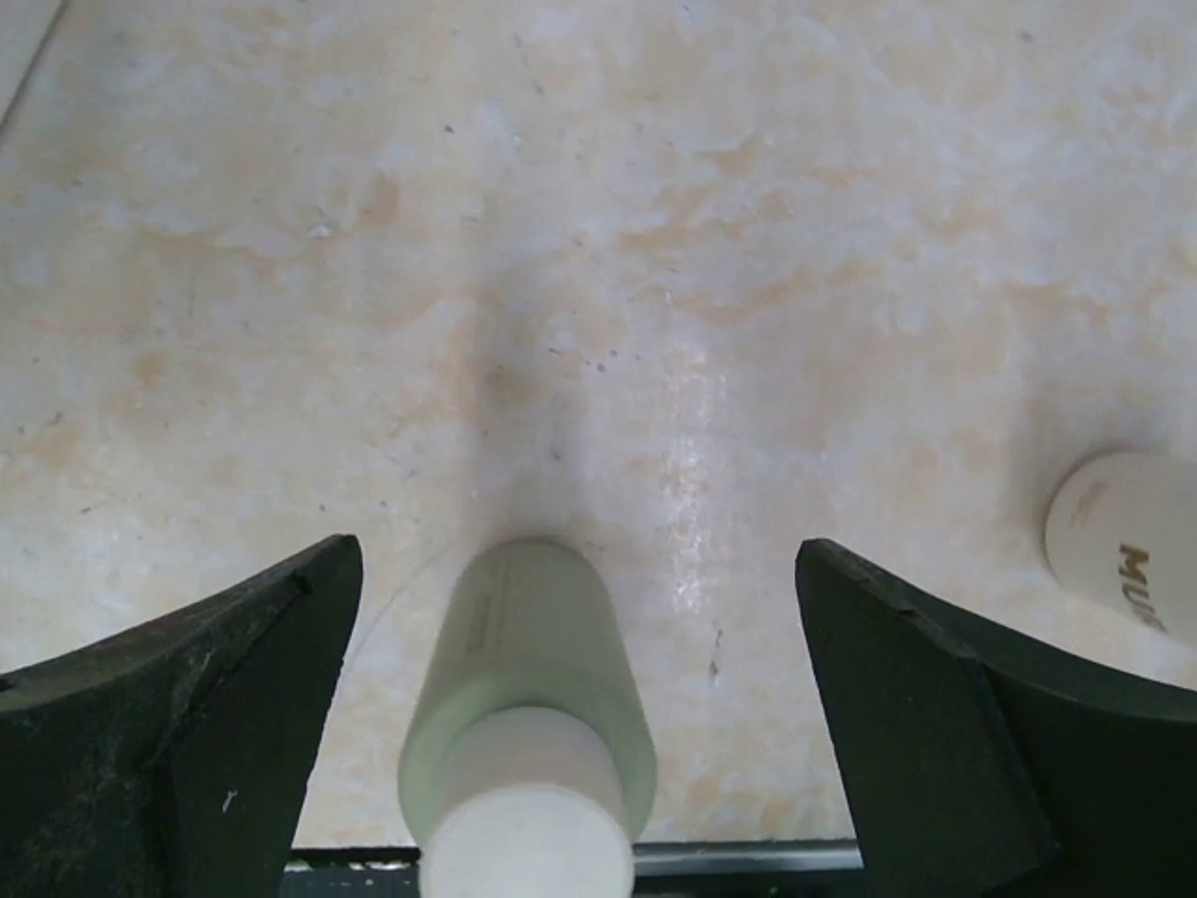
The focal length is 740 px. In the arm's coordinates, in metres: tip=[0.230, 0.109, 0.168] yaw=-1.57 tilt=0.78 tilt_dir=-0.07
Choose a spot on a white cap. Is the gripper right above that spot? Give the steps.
White cap: at (530, 824)
Where the gripper would land: (560, 469)
Gap right in the image ≈ -0.010 m
Gap up in the image ≈ -0.060 m
Image right, in the arm's axes = (cos(yaw), sin(yaw)) = (cos(-1.57), sin(-1.57)) = (0.001, -1.000)
Image up, in the arm's axes = (-sin(yaw), cos(yaw)) = (1.000, 0.001)
Move = gap right · image right + gap up · image up = -0.010 · (0.001, -1.000) + (-0.060) · (1.000, 0.001) = (-0.060, 0.010) m
Goal = tip + move = (0.230, 0.109) + (-0.060, 0.010) = (0.170, 0.119) m
Distance to move = √((-0.060)² + 0.010²) = 0.061 m
Lined up (within 0.02 m)? 0.061 ≥ 0.02, so no
